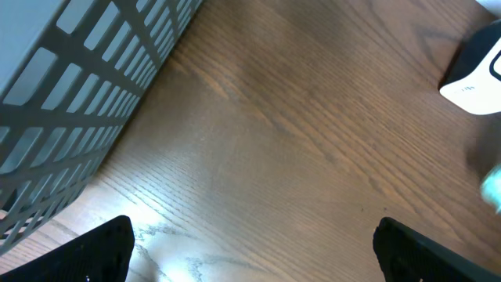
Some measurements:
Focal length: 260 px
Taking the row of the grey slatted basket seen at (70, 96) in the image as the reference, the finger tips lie below it.
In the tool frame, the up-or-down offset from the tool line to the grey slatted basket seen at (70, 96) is 32 millimeters up.
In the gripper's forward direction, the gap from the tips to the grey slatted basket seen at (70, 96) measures 69 millimeters.
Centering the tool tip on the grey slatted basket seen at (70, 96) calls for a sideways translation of 103 millimeters left.
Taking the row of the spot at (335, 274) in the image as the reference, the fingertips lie above it.
